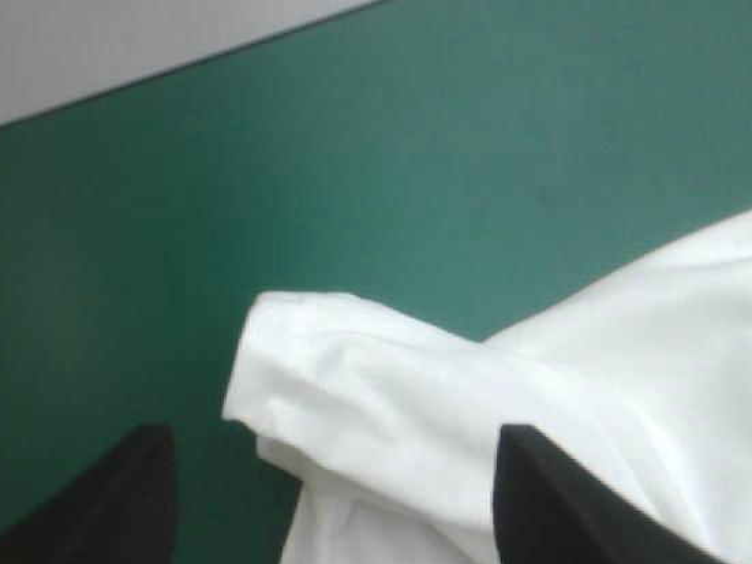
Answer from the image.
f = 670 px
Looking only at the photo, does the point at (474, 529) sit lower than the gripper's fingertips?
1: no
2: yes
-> 2: yes
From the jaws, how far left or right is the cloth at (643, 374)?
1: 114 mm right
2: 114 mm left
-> 1: 114 mm right
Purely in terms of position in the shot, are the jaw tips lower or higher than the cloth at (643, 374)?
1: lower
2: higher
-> 1: lower
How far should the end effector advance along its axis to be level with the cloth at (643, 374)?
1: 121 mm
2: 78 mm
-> 1: 121 mm
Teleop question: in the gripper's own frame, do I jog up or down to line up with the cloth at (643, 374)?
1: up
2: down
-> 2: down
